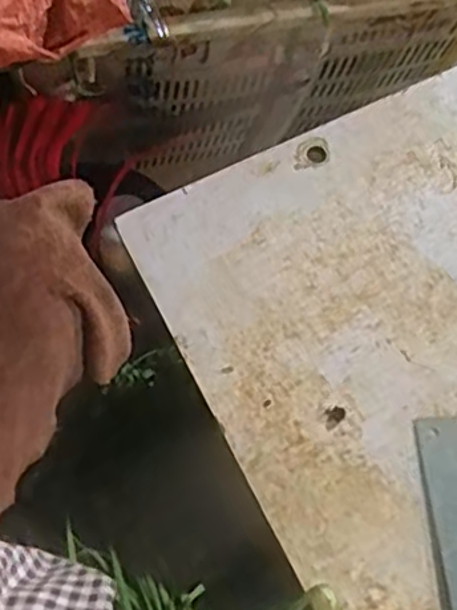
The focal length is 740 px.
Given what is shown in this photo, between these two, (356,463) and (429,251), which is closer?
(356,463)

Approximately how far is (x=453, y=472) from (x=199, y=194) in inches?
12.73

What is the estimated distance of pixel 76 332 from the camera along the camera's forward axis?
489mm

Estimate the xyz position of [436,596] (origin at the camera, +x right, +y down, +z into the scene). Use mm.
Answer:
(156, 220, 612)

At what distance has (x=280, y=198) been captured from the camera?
2.314 feet

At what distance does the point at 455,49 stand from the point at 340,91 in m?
0.14

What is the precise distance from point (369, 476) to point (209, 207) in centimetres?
27.2

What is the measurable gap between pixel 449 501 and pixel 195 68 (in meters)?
0.49

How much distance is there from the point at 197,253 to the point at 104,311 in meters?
0.18

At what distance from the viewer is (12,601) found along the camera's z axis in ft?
1.18

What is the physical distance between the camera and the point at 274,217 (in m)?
0.70

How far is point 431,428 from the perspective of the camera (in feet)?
2.14

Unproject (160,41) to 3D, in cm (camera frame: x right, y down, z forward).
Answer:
(-6.7, -25.7, 69.5)

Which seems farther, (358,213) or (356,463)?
(358,213)

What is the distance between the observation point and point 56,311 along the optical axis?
46.4 cm

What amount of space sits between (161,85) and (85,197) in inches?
12.05

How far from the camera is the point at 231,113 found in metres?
0.91

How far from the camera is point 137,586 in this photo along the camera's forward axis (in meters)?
0.66

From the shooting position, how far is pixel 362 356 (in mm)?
663

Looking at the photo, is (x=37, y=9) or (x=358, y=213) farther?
(x=358, y=213)

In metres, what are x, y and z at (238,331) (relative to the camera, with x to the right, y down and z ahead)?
(0.007, 0.021, 0.659)
